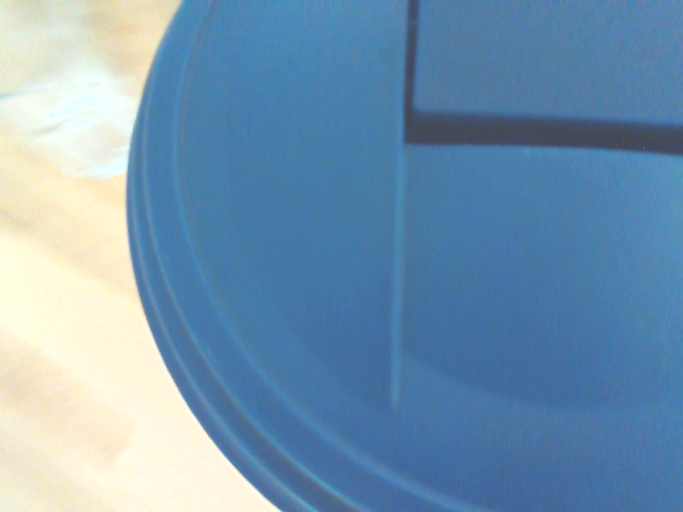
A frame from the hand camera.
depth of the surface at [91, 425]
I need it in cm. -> 42.2 cm
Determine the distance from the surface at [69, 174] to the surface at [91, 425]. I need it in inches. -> 6.9 in
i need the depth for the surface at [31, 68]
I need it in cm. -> 48.1 cm
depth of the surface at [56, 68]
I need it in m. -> 0.480 m
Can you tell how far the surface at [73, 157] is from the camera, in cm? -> 46.7 cm
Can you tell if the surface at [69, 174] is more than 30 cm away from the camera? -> Yes
